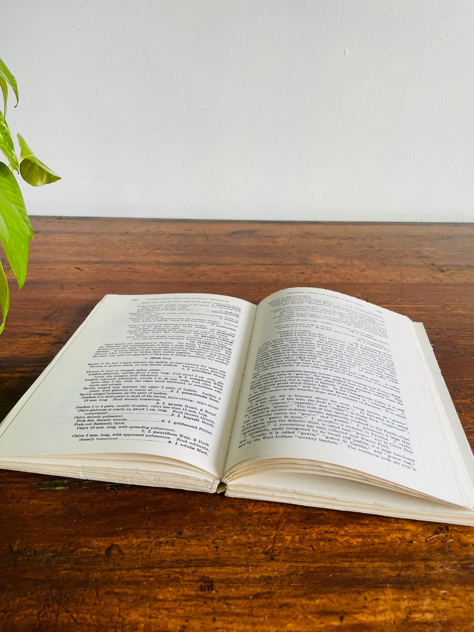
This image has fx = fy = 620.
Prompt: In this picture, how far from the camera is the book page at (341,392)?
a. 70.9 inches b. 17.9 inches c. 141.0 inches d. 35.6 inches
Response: b

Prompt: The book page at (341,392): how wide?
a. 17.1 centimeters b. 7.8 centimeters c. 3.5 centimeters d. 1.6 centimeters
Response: a

